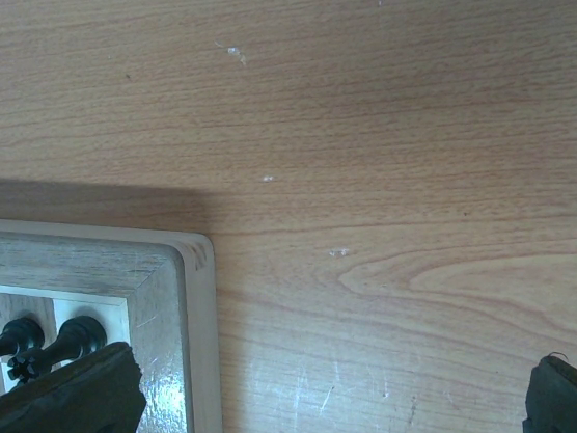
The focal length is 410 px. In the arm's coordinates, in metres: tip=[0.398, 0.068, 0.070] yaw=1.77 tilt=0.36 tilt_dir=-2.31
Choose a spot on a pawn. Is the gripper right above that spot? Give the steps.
Pawn: at (81, 336)
Going straight down, the gripper lands at: (373, 294)
Error right in the picture: about -0.101 m
Error up in the picture: about -0.014 m
Picture right, in the arm's axes = (cos(yaw), sin(yaw)) = (cos(1.77), sin(1.77)) = (-0.198, 0.980)
Picture up, in the arm's axes = (-sin(yaw), cos(yaw)) = (-0.980, -0.198)
Move = error right * picture right + error up * picture up = -0.101 * (-0.198, 0.980) + (-0.014) * (-0.980, -0.198) = (0.034, -0.096) m
New position = tip + move = (0.398, 0.068) + (0.034, -0.096) = (0.432, -0.028) m
Distance to move = sqrt(0.034^2 + (-0.096)^2) = 0.102 m
Lined up (within 0.02 m)? 0.102 >= 0.02, so no
